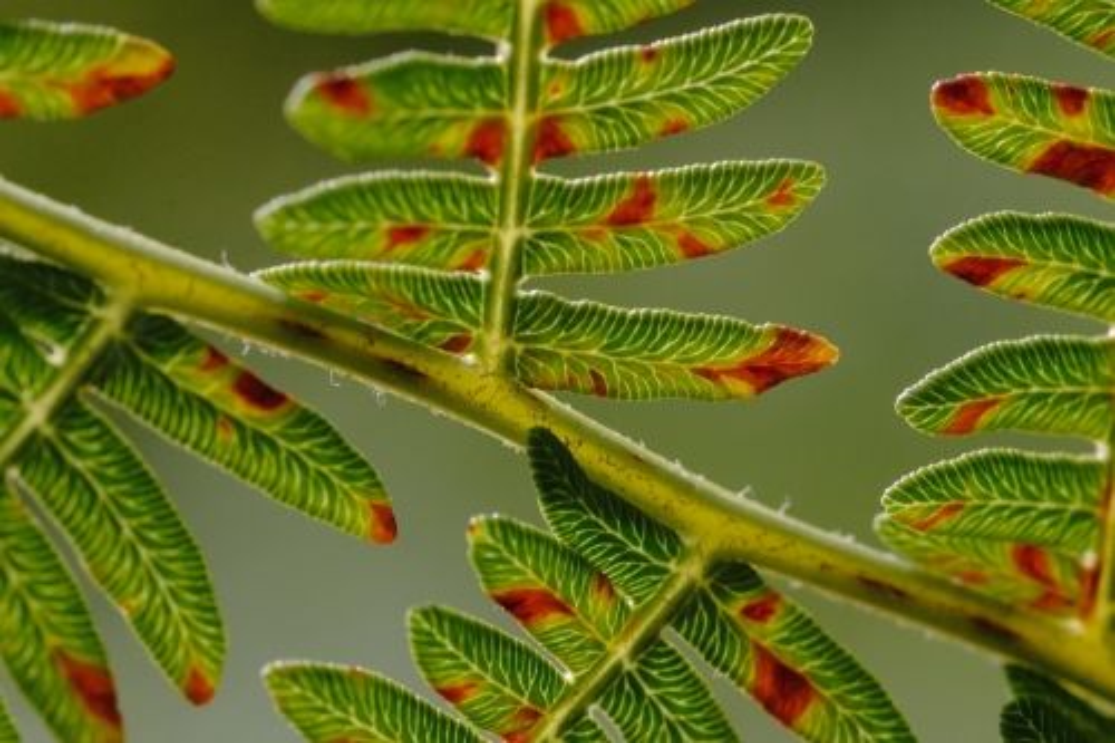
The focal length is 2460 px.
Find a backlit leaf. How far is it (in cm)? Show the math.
Location: (665, 85)
Edge pixels: (538, 126), (810, 39)
Size in pixels = sqrt((810 - 538)^2 + (126 - 39)^2) = 286 px
Physical size: about 1.2 cm
Depth = focal length * physical size / size in pixels = 2460 * 1.2 / 286 = 10.3 cm
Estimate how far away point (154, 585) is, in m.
0.104
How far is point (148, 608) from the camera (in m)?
0.104
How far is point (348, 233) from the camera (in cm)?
10.6
